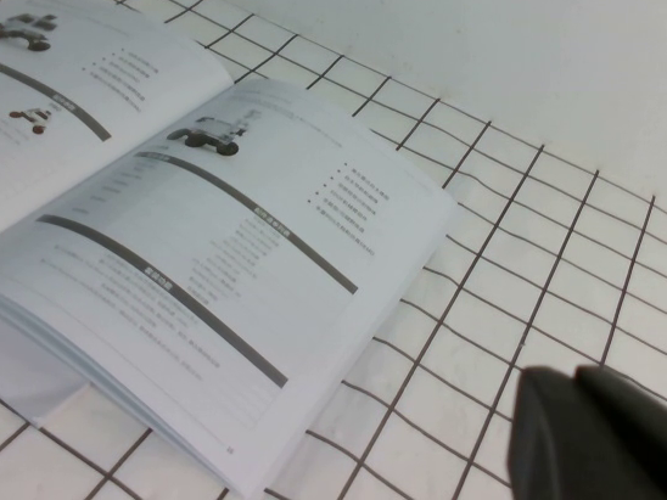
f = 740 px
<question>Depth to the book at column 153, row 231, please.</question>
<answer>42.6 centimeters.</answer>
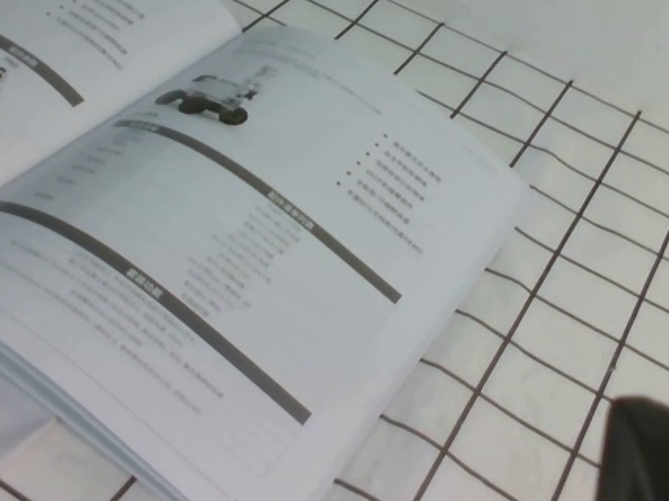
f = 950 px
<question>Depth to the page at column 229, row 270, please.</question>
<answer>42.2 centimeters.</answer>
